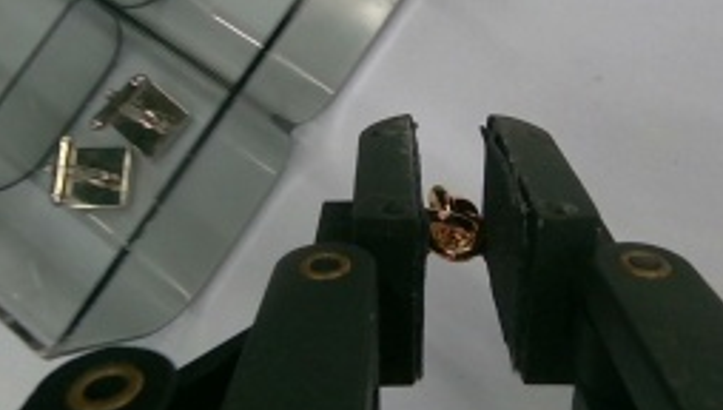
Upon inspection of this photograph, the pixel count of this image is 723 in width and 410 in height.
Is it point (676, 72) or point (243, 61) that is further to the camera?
point (243, 61)

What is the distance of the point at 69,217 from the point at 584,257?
149 mm

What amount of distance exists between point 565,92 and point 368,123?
0.165 ft

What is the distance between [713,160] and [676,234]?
2.0 centimetres

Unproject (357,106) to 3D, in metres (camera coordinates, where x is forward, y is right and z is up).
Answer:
(0.161, -0.001, 0.026)

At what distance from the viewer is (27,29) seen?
0.184 m

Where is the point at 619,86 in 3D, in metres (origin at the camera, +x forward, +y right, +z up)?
(0.145, 0.063, 0.029)

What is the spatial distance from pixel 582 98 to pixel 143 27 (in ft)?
0.397

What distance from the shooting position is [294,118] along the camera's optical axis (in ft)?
0.491

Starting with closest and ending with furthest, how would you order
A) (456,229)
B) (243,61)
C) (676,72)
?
1. (456,229)
2. (676,72)
3. (243,61)

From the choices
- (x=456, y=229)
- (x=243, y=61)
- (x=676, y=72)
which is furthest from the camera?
(x=243, y=61)

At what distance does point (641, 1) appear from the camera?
14.6 centimetres

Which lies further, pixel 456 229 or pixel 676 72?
pixel 676 72

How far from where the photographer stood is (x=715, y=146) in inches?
5.44

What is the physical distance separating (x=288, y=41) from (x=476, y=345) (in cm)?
8.1

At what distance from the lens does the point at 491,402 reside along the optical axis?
0.145 metres

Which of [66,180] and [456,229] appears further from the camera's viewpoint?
[66,180]

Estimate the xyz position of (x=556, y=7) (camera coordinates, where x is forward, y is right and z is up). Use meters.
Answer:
(0.151, 0.050, 0.051)

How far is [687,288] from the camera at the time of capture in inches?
2.45

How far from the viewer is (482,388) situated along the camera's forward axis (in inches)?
5.72

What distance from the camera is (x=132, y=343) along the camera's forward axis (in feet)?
0.554

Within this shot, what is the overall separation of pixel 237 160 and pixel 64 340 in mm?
61

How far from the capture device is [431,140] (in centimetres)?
15.5
